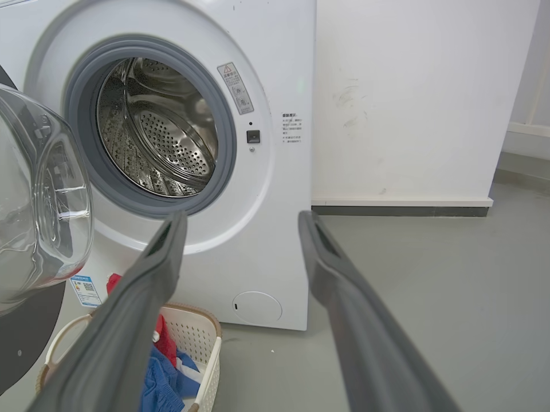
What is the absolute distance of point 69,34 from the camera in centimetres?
42.7

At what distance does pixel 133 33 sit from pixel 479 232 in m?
1.176

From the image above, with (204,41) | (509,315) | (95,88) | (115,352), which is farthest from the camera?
(509,315)

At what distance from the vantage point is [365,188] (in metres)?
1.139

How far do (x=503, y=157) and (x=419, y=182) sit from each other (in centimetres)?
64.8

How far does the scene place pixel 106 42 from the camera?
434 mm

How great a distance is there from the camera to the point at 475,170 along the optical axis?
1070 millimetres

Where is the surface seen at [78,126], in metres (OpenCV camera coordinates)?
(-0.383, -0.157, 0.508)

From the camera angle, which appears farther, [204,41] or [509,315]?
[509,315]

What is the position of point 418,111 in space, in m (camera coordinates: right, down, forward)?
(0.464, -0.311, 0.989)

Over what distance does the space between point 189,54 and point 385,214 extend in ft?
3.191

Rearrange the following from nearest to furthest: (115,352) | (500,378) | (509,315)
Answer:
(115,352) → (500,378) → (509,315)

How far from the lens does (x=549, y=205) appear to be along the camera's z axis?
1188 millimetres

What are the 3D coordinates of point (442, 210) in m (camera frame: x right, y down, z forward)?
(0.624, 0.018, 1.153)

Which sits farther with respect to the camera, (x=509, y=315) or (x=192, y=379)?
(x=509, y=315)

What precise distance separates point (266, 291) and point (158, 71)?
64.2 cm

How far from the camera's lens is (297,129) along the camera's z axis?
0.452 meters

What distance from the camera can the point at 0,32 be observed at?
0.413 meters

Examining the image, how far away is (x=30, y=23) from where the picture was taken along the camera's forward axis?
408mm

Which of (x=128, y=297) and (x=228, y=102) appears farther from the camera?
(x=228, y=102)

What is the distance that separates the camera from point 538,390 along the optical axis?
1.911 feet

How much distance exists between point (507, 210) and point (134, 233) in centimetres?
132.2

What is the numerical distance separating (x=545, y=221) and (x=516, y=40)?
0.628 metres
